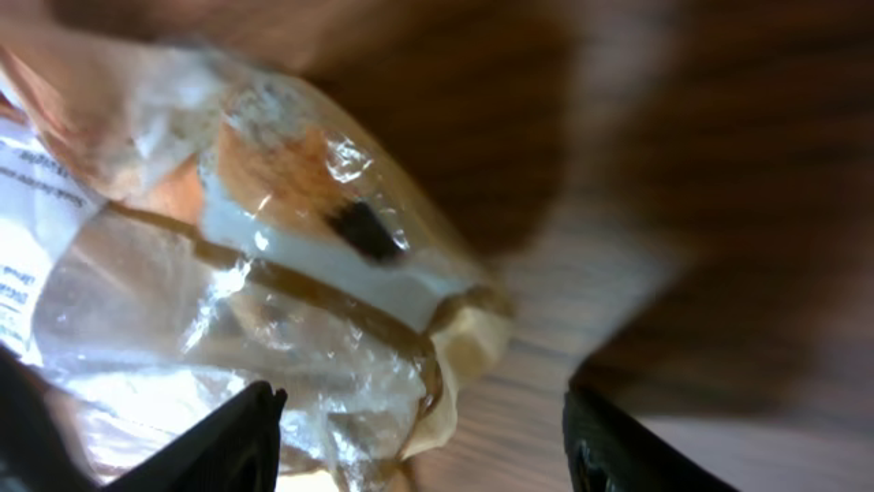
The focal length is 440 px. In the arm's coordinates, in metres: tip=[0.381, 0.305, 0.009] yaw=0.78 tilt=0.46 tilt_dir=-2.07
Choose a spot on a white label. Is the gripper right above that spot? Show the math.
White label: pixel (47, 204)
Spot straight below the gripper: (455, 367)
Offset right in the image ≈ -0.144 m
Offset up in the image ≈ 0.015 m
Image right, in the arm's axes = (cos(yaw), sin(yaw)) = (cos(0.78), sin(0.78)) = (0.711, 0.703)
Image up, in the arm's axes = (-sin(yaw), cos(yaw)) = (-0.703, 0.711)
Move = offset right × image right + offset up × image up = -0.144 × (0.711, 0.703) + 0.015 × (-0.703, 0.711) = (-0.113, -0.091) m
Target = tip + move = (0.381, 0.305) + (-0.113, -0.091) = (0.268, 0.214) m
Distance to move = √((-0.113)² + (-0.091)²) = 0.145 m
Lined up (within 0.02 m)? 0.145 ≥ 0.02, so no
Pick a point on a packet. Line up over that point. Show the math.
Packet: pixel (253, 260)
Spot straight below the gripper: (455, 367)
Offset right in the image ≈ -0.055 m
Offset up in the image ≈ 0.017 m
Image right, in the arm's axes = (cos(yaw), sin(yaw)) = (cos(0.78), sin(0.78)) = (0.711, 0.703)
Image up, in the arm's axes = (-sin(yaw), cos(yaw)) = (-0.703, 0.711)
Move = offset right × image right + offset up × image up = -0.055 × (0.711, 0.703) + 0.017 × (-0.703, 0.711) = (-0.051, -0.027) m
Target = tip + move = (0.381, 0.305) + (-0.051, -0.027) = (0.330, 0.278) m
Distance to move = √((-0.051)² + (-0.027)²) = 0.058 m
Lined up before moving (within 0.02 m)? 0.058 ≥ 0.02, so no
